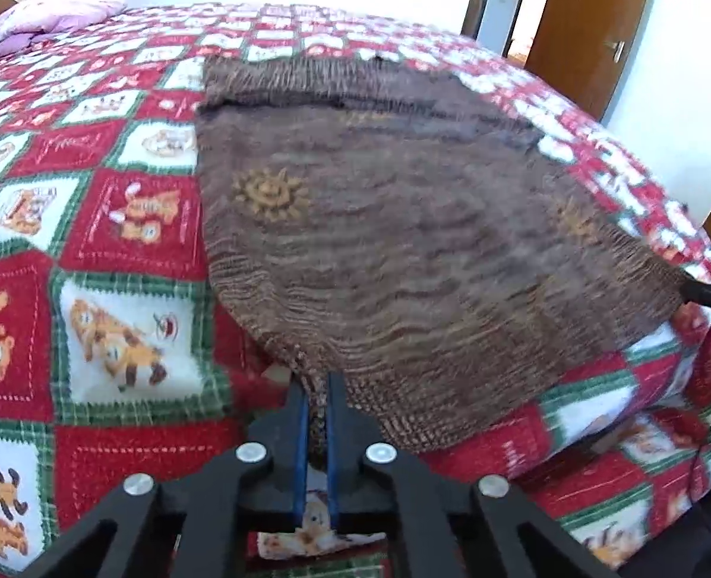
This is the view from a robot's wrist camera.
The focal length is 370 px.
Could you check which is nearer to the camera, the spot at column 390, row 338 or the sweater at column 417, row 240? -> spot at column 390, row 338
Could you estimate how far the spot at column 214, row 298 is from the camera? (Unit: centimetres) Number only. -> 16.7
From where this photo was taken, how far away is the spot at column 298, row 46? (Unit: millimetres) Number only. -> 523
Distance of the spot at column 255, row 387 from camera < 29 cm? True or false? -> true
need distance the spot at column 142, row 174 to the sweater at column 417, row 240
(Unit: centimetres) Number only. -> 18.6
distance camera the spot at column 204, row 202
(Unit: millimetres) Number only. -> 202
